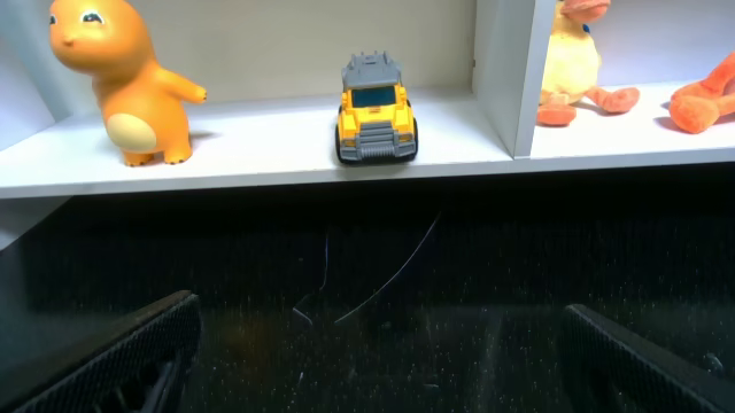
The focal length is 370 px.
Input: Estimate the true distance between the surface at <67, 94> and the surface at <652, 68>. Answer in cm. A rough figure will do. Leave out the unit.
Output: 70
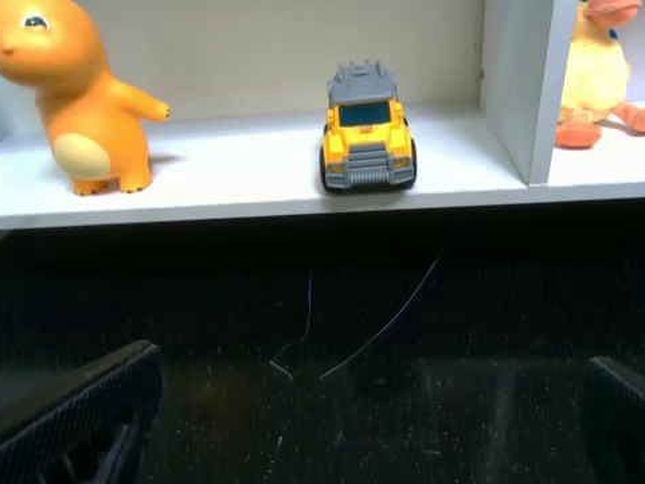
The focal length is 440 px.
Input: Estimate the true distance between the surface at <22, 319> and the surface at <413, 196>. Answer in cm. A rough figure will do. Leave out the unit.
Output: 35
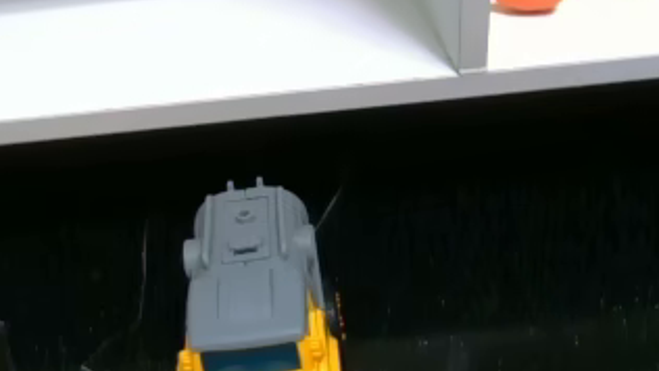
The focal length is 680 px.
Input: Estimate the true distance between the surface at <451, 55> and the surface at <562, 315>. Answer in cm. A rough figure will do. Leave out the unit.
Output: 13
